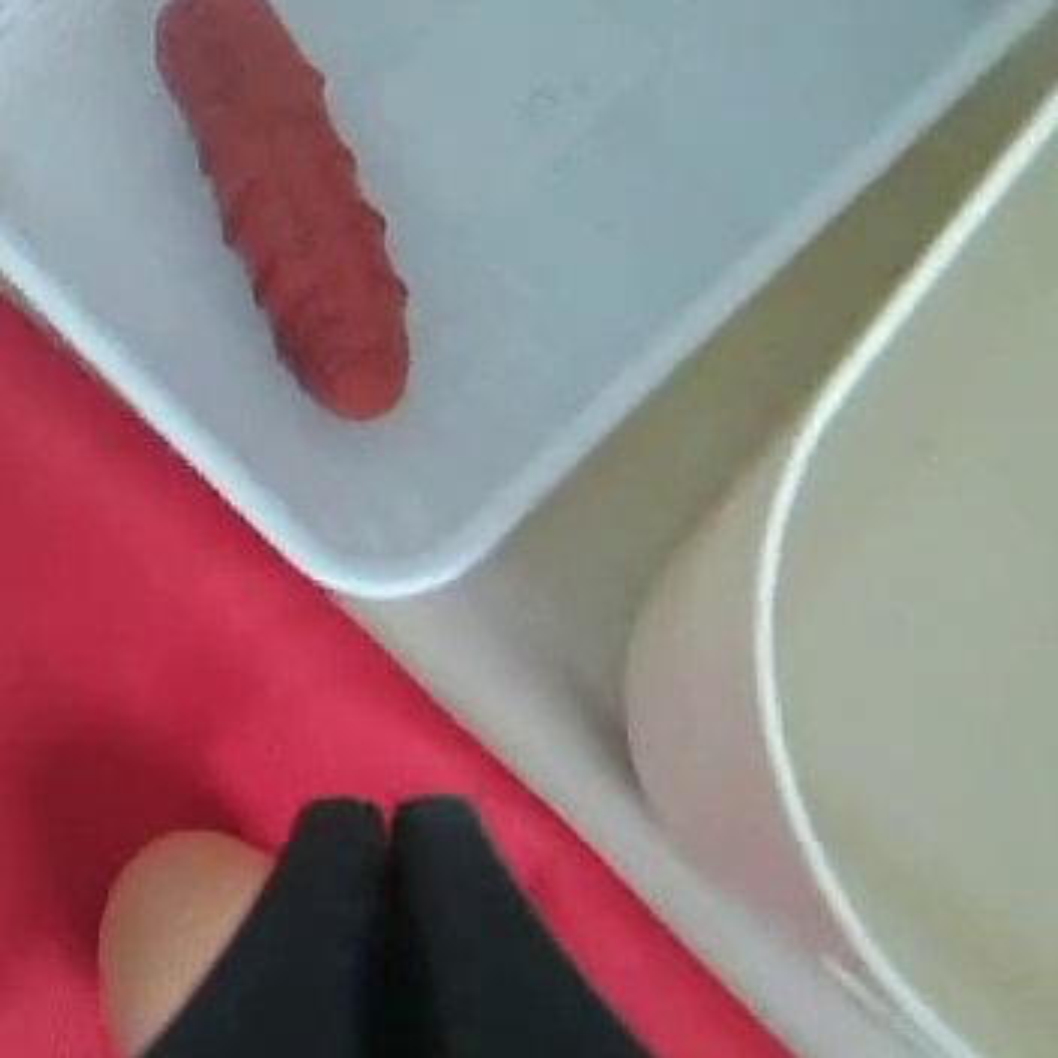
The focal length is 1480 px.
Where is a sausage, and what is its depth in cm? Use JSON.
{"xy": [302, 223], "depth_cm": 28.5}
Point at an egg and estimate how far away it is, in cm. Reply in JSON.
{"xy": [181, 900], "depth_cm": 25.6}
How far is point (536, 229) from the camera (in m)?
0.308
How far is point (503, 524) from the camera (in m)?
0.214
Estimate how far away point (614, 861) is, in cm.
28.5
